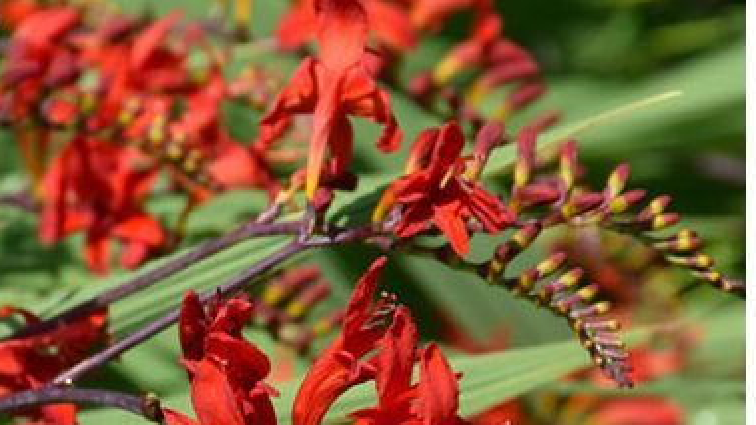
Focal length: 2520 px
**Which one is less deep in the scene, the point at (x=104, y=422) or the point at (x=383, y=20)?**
The point at (x=104, y=422).

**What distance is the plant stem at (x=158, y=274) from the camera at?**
22.4 inches.

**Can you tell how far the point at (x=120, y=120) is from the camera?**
27.0 inches.

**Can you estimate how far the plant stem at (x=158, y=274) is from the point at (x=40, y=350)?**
1.7 inches.

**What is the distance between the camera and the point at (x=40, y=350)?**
23.6 inches.

